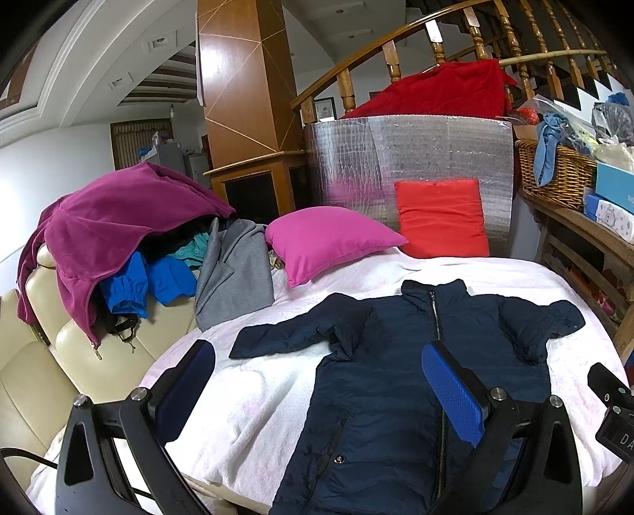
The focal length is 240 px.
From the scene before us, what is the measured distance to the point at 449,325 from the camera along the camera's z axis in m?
0.484

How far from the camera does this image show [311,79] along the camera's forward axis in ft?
10.993

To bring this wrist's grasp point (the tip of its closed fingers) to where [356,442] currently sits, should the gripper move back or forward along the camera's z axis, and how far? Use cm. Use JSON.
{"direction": "forward", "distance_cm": 16.6}

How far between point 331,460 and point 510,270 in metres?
0.813

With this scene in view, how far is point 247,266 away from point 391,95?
0.963m

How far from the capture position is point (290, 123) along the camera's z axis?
3.337 ft

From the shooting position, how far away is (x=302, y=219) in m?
0.767

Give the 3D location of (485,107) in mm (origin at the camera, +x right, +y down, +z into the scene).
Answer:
(752, -734, 700)

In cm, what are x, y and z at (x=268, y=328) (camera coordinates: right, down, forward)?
(-12.0, 13.9, 58.0)

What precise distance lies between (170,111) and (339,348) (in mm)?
5381

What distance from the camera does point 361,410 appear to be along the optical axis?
13.71 inches

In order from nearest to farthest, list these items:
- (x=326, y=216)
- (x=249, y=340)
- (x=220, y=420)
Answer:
(x=220, y=420) < (x=249, y=340) < (x=326, y=216)

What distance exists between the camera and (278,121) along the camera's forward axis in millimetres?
909

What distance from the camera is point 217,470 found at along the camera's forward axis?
274 mm

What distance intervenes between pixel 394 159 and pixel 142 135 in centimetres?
457.9

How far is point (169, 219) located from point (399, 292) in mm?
719

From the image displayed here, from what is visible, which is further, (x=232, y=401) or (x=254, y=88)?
(x=254, y=88)

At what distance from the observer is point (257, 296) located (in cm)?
73.7

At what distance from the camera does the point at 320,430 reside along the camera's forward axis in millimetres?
328

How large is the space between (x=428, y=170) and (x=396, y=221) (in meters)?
0.299

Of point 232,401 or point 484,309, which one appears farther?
point 484,309

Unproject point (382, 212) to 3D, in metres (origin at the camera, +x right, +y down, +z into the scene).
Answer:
(0.321, -0.290, 1.130)

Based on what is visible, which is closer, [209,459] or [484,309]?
[209,459]

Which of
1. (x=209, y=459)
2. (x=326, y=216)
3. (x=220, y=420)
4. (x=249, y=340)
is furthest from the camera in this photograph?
(x=326, y=216)

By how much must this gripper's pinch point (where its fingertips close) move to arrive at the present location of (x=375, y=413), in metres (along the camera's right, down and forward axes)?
(0.095, 0.192, 0.206)

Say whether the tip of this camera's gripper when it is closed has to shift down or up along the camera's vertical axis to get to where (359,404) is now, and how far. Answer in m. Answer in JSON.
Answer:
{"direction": "down", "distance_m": 0.186}

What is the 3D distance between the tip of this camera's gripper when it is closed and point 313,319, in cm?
35.5
